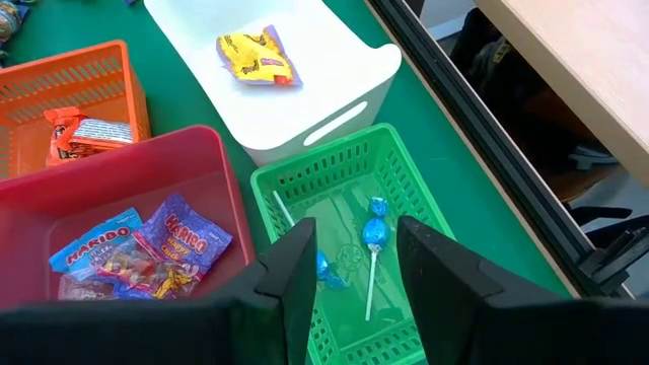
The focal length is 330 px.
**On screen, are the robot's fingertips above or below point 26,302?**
The robot's fingertips appear above point 26,302 in the photo.

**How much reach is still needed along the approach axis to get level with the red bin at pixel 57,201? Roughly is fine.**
About 0.14m along the axis.

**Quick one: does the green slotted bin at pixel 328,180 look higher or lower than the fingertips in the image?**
In the image, the green slotted bin at pixel 328,180 appears higher than the fingertips.

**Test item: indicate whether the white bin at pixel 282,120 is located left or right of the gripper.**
Confirmed: left.

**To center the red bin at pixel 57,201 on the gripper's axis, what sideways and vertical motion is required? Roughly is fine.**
Aligning the claw with the red bin at pixel 57,201 in the gripper frame takes 0.23m left and 0.05m down.

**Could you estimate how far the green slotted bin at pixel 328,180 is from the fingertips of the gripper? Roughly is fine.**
About 0.17m from the green slotted bin at pixel 328,180.

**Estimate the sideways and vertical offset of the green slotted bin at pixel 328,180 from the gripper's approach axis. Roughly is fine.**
The in-plane displacement from the gripper axis to the green slotted bin at pixel 328,180 amounts to 0.01m left and 0.04m down.

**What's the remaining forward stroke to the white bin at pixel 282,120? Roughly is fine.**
Close to 0.22m.

